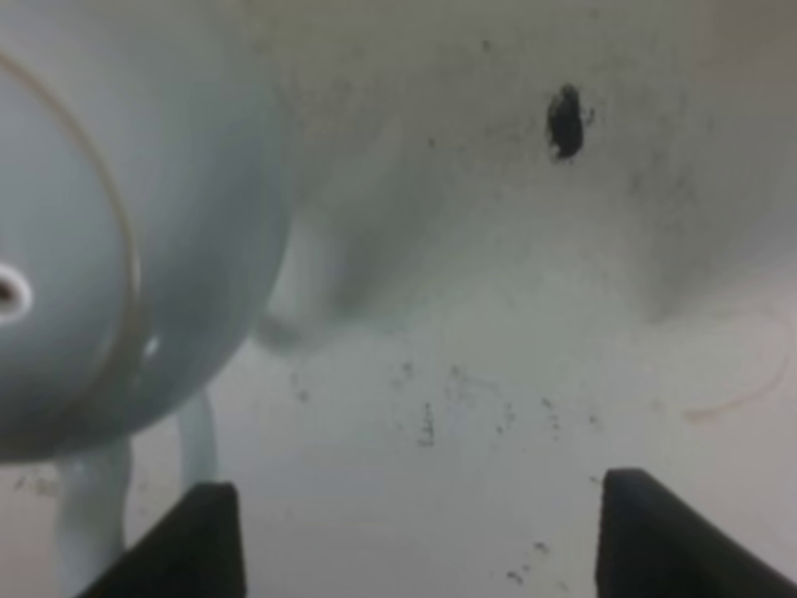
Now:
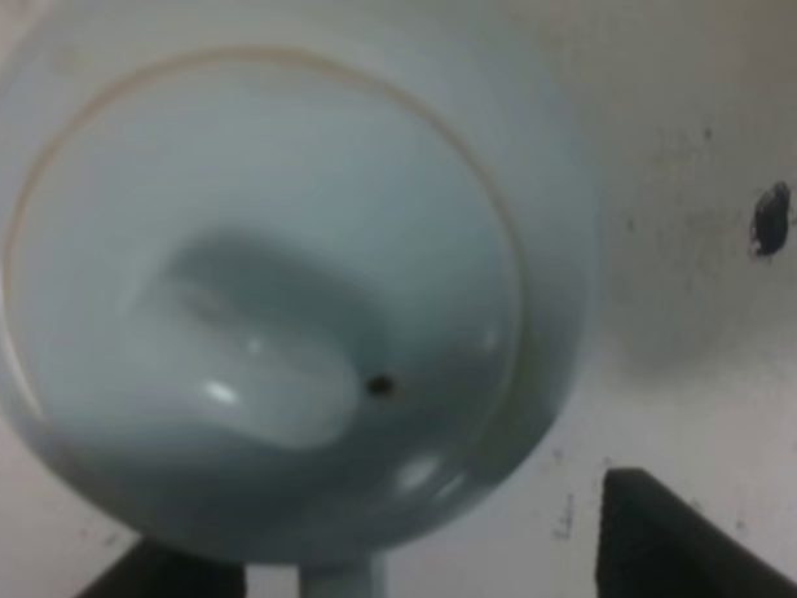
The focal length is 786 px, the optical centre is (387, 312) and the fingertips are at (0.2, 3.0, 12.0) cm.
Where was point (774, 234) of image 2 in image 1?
[570, 136]
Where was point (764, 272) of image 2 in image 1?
[567, 170]
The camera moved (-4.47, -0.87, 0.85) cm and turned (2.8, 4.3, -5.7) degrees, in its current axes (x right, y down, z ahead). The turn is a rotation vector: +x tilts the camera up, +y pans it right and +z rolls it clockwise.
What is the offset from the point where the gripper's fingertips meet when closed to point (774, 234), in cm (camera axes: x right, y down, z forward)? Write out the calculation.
Match in image 1: (570, 136)
Lens distortion: small
Without the rotation = (570, 136) rotated by (-2.8, -4.3, 5.7) degrees = (522, 194)
Disparity in x = 522 - 774 = -252 px
Pixels from centre = 522 - 387 = 135 px
Depth = (focal length * move right - pixels from centre * move ahead) / disparity = (786 * (-4.47) - 135 * 0.85) / (-252) = (-3513.42 - 114.75) / (-252) = -3628.17 / (-252) = 14.4 cm
Right of the camera = (x - centre x) * depth / focal length = (774 - 387) * 14.4 / 786 = 7.1 cm
Down from the camera = (y - centre y) * depth / focal length = (234 - 312) * 14.4 / 786 = -1.4 cm
Offset = (right, down, depth) - fingertips = (7.1, -1.4, 14.4) - (0.2, 3.0, 12.0) = (6.9, -4.4, 2.4) cm
If I closed now, would that point be between the fingertips? no
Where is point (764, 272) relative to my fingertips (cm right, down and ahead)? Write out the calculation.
Match in image 1: (567, 170)
Lens distortion: small
Without the rotation = (567, 170) rotated by (-2.8, -4.3, 5.7) degrees = (516, 226)
Disparity in x = 516 - 764 = -248 px
Pixels from centre = 516 - 387 = 129 px
Depth = (focal length * move right - pixels from centre * move ahead) / disparity = (786 * (-4.47) - 129 * 0.85) / (-248) = (-3513.42 - 109.65) / (-248) = -3623.07 / (-248) = 14.6 cm
Right of the camera = (x - centre x) * depth / focal length = (764 - 387) * 14.6 / 786 = 7.0 cm
Down from the camera = (y - centre y) * depth / focal length = (272 - 312) * 14.6 / 786 = -0.7 cm
Offset = (right, down, depth) - fingertips = (7.0, -0.7, 14.6) - (0.2, 3.0, 12.0) = (6.8, -3.7, 2.6) cm
If I closed now, would that point be between the fingertips? no
